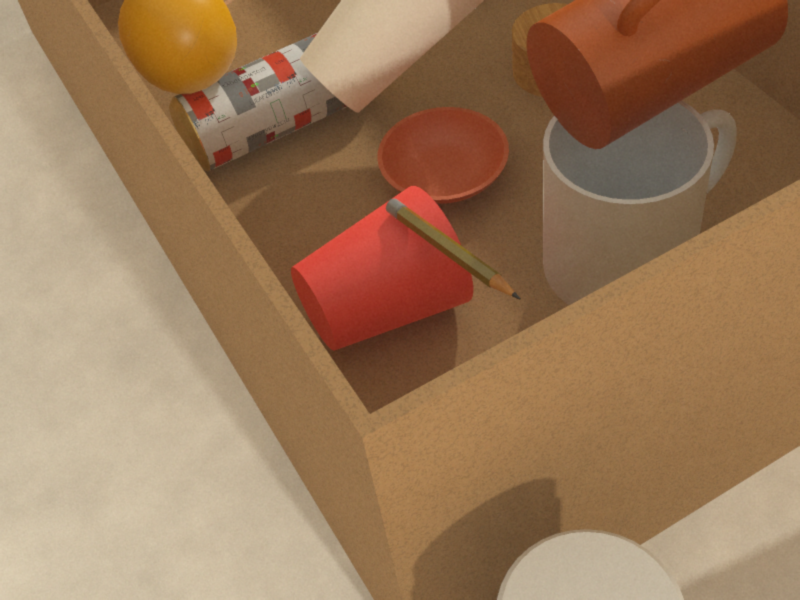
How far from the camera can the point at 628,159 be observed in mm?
638

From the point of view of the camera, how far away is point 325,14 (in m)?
0.83

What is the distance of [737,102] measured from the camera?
0.72m

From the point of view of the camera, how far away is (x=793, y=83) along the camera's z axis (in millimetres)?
696

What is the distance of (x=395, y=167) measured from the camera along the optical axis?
2.309 feet

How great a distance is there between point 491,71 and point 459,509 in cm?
43.3

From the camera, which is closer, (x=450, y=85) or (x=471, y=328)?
(x=471, y=328)

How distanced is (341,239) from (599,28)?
0.18 meters

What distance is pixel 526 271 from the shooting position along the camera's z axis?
65.2 cm

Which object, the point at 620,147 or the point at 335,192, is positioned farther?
the point at 335,192

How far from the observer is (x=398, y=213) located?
0.58 m

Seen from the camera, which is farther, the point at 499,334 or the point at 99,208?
the point at 99,208

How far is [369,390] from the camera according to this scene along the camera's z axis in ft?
2.00

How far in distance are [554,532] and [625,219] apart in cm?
17.2

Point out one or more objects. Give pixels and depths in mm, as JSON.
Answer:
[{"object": "bowl", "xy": [444, 153], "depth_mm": 715}, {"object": "can", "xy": [252, 107], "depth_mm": 703}]

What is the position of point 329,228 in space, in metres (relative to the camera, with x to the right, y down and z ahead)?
(-0.045, -0.045, 0.690)

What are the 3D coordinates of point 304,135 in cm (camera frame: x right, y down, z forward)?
(-6.5, -11.3, 74.5)

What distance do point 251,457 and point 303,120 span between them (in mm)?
244
